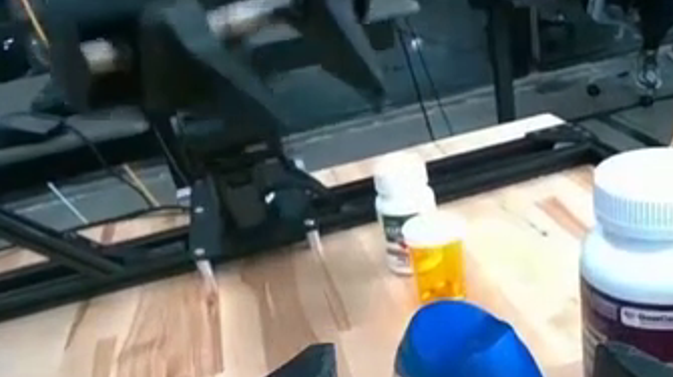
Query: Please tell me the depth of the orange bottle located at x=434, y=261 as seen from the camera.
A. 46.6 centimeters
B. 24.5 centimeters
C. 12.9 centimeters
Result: A. 46.6 centimeters
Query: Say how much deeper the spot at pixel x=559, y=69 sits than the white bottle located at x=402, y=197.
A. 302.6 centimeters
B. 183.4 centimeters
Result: A. 302.6 centimeters
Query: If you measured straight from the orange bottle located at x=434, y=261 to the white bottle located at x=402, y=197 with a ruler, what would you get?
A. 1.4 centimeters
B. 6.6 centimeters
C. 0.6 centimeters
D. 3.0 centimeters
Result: B. 6.6 centimeters
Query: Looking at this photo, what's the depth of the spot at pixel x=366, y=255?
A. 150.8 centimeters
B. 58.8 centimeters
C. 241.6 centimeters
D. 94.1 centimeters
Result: B. 58.8 centimeters
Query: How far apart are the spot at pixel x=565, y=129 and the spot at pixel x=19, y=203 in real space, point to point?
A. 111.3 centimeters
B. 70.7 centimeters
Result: B. 70.7 centimeters
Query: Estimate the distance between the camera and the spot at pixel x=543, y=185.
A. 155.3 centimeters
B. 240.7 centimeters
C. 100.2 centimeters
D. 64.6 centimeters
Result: D. 64.6 centimeters
